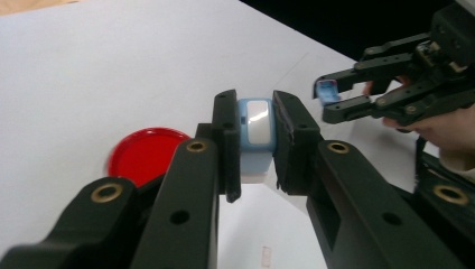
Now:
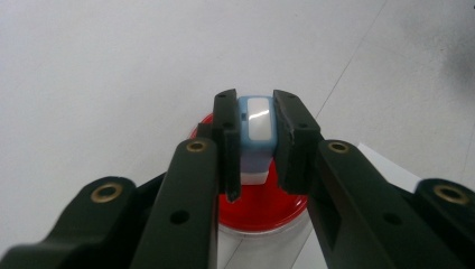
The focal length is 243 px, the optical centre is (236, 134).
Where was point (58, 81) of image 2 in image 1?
[15, 91]
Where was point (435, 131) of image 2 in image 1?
hidden
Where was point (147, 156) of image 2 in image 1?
[80, 154]
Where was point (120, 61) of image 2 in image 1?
[74, 86]
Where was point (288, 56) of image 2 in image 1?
[205, 105]
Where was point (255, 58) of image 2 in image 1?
[181, 102]
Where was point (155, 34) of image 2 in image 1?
[108, 72]
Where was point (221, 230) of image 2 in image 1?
hidden
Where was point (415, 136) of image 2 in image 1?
hidden
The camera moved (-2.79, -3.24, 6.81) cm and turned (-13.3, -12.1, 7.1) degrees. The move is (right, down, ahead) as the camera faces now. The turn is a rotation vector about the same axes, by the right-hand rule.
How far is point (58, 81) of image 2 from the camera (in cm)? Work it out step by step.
In image 1: (15, 91)
Lens distortion: small
With the camera's turn undone = (15, 91) rotated by (13.3, 12.1, -7.1) degrees = (80, 64)
Shift in x = 80 - 58 = 22 px
Pixels from centre = 80 - 236 = -156 px
Depth = (focal length * move right - pixels from centre * move ahead) / shift = (243 * (-2.79) - (-156) * 6.81) / 22 = (-677.97 - (-1062.36)) / 22 = 384.39 / 22 = 17.5 cm
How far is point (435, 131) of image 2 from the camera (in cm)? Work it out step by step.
In image 1: hidden, so can't triangulate
Depth ≈ 16.1 cm
